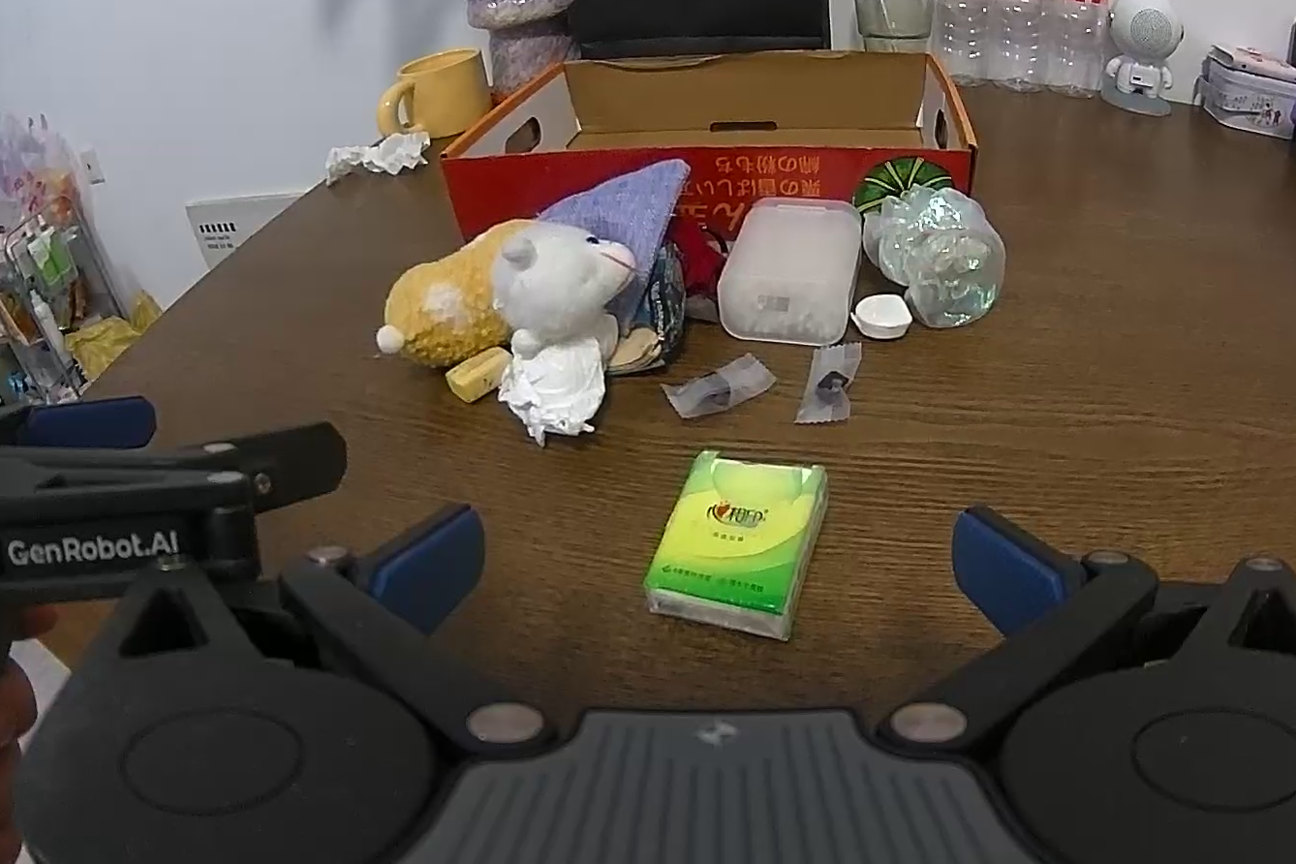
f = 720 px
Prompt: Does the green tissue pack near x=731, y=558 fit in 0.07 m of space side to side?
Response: yes

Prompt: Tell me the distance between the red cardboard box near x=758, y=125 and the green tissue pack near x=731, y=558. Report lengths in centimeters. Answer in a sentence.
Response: Measured point to point, the red cardboard box near x=758, y=125 and the green tissue pack near x=731, y=558 are 46.6 cm apart.

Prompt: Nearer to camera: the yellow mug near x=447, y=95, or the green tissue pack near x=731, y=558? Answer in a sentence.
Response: Looking at the yellow mug near x=447, y=95 and the green tissue pack near x=731, y=558, what sits nearer the lens is the green tissue pack.

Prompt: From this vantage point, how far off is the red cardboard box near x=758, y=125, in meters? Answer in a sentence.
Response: The red cardboard box near x=758, y=125 is at a depth of 0.618 m.

